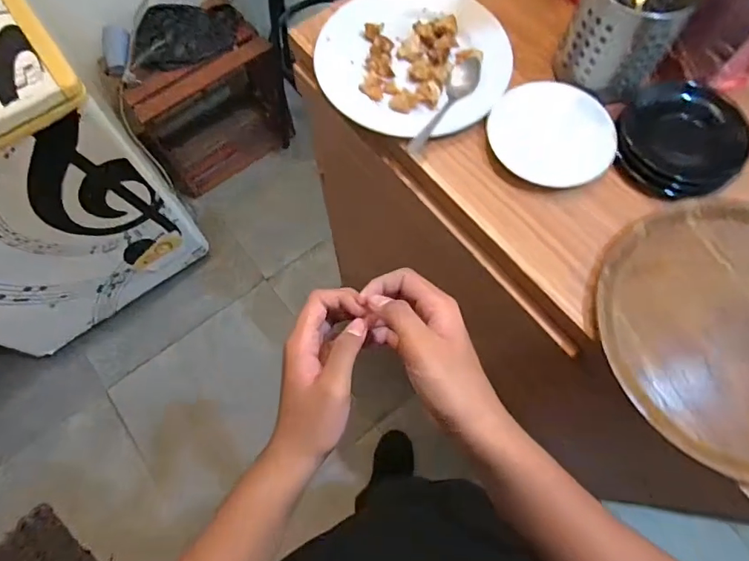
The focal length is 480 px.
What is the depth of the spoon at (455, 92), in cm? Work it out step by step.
Edge pixels: (475, 55), (417, 153)
True span parallel to the image plane ≈ 14.3 cm
Span in pixels = √((475 - 417)² + (153 - 55)²) = 114 px
Distance from the camera = focal length × true span / span in pixels = 480 × 14.3 / 114 = 60.2 cm
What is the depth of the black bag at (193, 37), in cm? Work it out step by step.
Edge pixels: (134, 38), (237, 36)
True span parallel to the image plane ≈ 31.0 cm
Span in pixels = √((237 - 134)² + (38 - 36)²) = 103 px
Distance from the camera = focal length × true span / span in pixels = 480 × 31.0 / 103 = 144.5 cm
